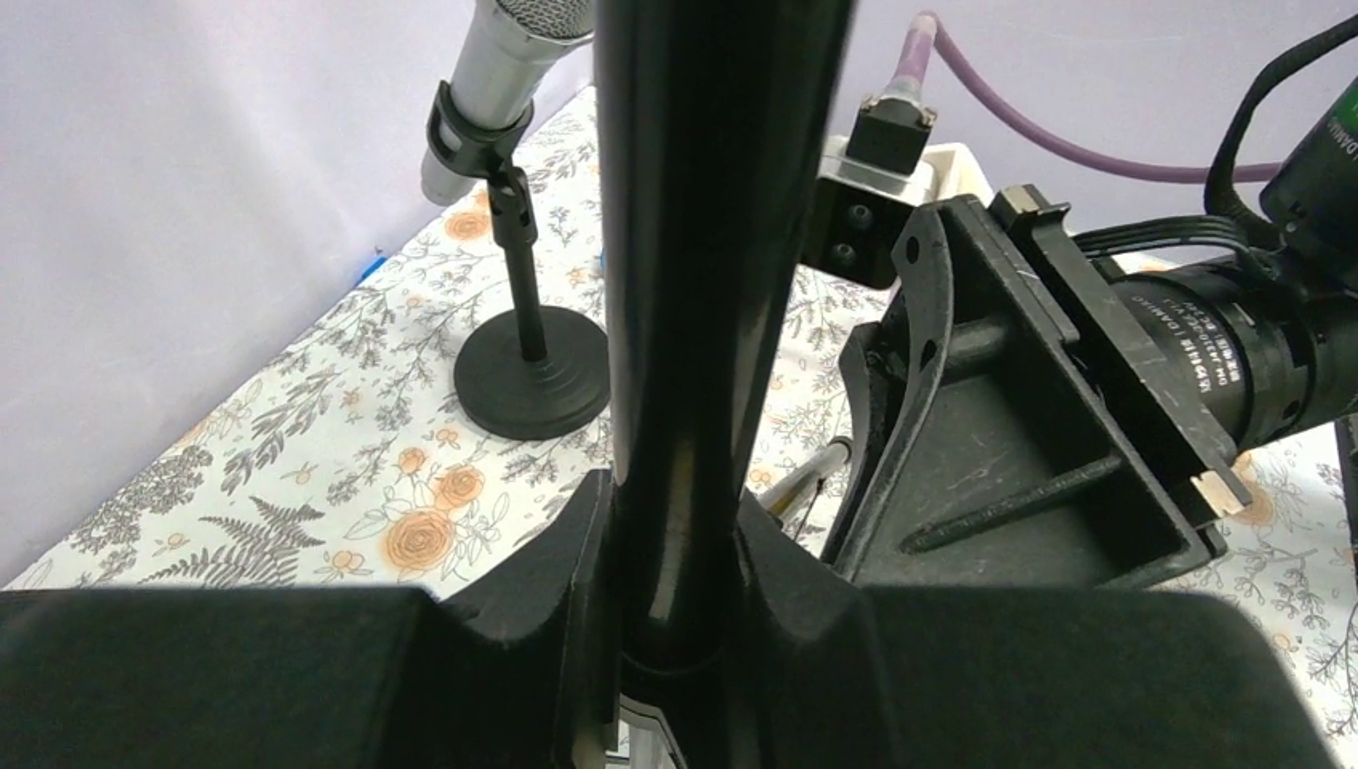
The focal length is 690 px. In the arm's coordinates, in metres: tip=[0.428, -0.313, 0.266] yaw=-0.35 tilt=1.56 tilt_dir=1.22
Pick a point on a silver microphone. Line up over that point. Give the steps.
Silver microphone: at (521, 60)
Spot straight below the gripper: (655, 749)
Error right in the image: about -0.060 m
Error up in the image: about 0.187 m
Image right, in the arm's axes = (cos(yaw), sin(yaw)) = (cos(-0.35), sin(-0.35)) = (0.939, -0.343)
Image up, in the arm's axes = (-sin(yaw), cos(yaw)) = (0.343, 0.939)
Move = error right * image right + error up * image up = -0.060 * (0.939, -0.343) + 0.187 * (0.343, 0.939) = (0.008, 0.196) m
Goal = tip + move = (0.428, -0.313) + (0.008, 0.196) = (0.436, -0.117) m
Distance to move = sqrt(0.008^2 + 0.196^2) = 0.196 m
Lined up before moving (within 0.02 m)? 0.196 >= 0.02, so no
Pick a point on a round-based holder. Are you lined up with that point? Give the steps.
Round-based holder: at (530, 399)
Spot straight below the gripper: (655, 749)
Error right in the image: about -0.087 m
Error up in the image: about 0.206 m
Image right, in the arm's axes = (cos(yaw), sin(yaw)) = (cos(-0.35), sin(-0.35)) = (0.939, -0.343)
Image up, in the arm's axes = (-sin(yaw), cos(yaw)) = (0.343, 0.939)
Move = error right * image right + error up * image up = -0.087 * (0.939, -0.343) + 0.206 * (0.343, 0.939) = (-0.011, 0.223) m
Goal = tip + move = (0.428, -0.313) + (-0.011, 0.223) = (0.417, -0.090) m
Distance to move = sqrt((-0.011)^2 + 0.223^2) = 0.223 m
Lined up (within 0.02 m)? 0.223 >= 0.02, so no
